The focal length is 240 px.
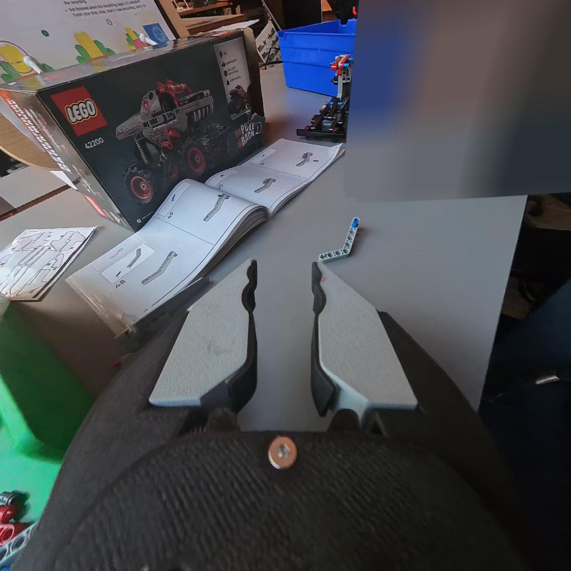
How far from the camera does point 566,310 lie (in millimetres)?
178

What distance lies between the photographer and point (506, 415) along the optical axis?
0.561 feet

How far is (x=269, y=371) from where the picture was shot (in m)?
0.177

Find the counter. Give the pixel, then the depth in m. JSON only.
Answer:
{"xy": [417, 278], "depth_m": 0.217}

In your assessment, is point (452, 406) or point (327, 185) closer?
point (452, 406)

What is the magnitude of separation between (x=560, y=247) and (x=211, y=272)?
0.447 metres

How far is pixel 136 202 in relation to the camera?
279 millimetres

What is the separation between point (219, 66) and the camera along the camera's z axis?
30.0 cm

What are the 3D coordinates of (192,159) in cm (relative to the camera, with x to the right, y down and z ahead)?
(-12.3, -16.7, 31.7)

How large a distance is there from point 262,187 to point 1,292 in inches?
12.17

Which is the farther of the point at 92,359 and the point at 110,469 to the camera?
the point at 92,359

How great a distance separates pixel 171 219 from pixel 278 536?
303 millimetres

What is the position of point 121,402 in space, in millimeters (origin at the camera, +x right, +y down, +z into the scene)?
(-43, 31, 63)

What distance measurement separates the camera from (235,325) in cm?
8.7

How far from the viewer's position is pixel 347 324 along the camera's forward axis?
0.287ft

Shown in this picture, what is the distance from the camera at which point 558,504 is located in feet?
0.454

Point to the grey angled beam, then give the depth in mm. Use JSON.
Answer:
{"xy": [346, 251], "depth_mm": 237}

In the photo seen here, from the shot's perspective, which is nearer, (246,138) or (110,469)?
(110,469)

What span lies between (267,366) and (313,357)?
11.3cm
